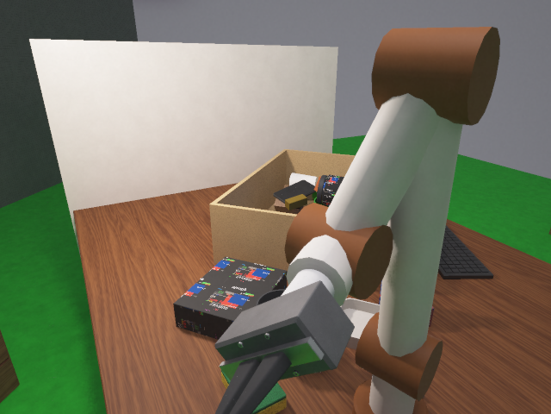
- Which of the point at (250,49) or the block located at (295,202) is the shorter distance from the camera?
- the block located at (295,202)
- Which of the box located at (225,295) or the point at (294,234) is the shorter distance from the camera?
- the point at (294,234)
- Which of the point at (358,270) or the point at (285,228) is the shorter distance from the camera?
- the point at (358,270)
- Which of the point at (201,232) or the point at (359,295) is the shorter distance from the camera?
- the point at (359,295)
